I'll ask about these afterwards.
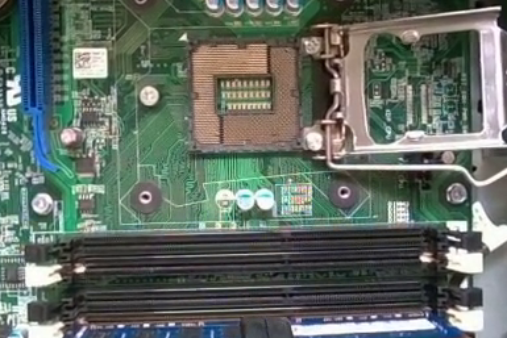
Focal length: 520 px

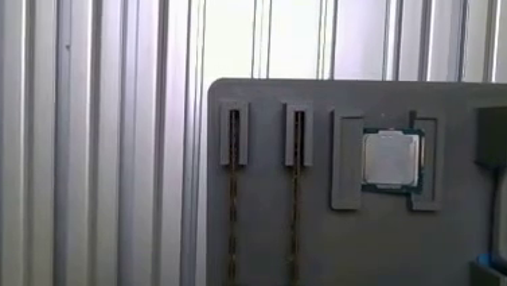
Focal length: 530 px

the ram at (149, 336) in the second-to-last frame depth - 6.9 in
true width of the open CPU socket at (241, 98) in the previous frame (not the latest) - 1.6 in
